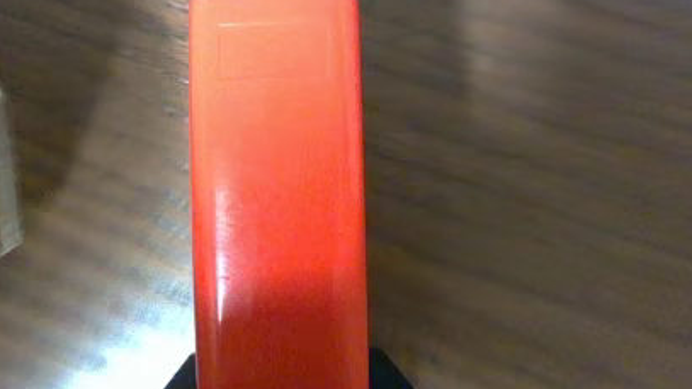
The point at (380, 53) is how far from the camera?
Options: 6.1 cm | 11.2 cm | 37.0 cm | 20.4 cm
11.2 cm
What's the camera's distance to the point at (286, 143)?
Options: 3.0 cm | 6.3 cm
6.3 cm
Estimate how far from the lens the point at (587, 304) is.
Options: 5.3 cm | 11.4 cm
11.4 cm
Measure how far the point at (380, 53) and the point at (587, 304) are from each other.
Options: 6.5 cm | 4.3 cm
6.5 cm
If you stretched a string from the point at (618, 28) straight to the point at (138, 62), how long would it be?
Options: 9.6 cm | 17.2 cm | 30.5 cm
9.6 cm
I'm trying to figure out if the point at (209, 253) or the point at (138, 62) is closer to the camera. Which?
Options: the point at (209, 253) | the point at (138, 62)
the point at (209, 253)
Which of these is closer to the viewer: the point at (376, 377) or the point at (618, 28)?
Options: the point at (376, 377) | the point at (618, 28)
the point at (376, 377)
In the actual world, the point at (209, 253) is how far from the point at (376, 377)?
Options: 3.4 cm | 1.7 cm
3.4 cm
